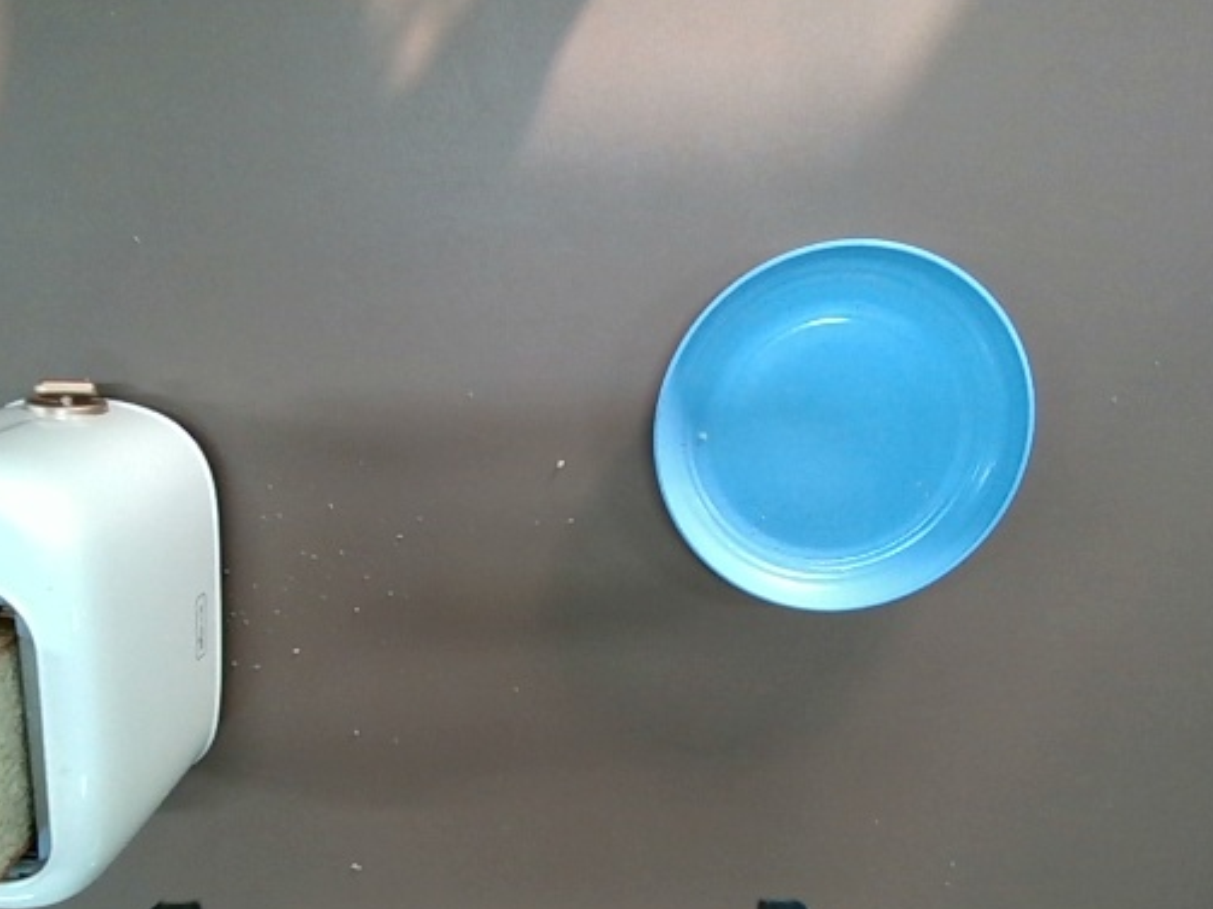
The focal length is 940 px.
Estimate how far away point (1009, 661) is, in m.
0.56
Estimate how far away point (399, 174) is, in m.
0.49
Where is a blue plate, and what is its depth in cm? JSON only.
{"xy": [842, 425], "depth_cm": 51.1}
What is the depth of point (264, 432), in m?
0.53
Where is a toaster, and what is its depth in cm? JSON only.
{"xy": [71, 514], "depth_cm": 39.7}
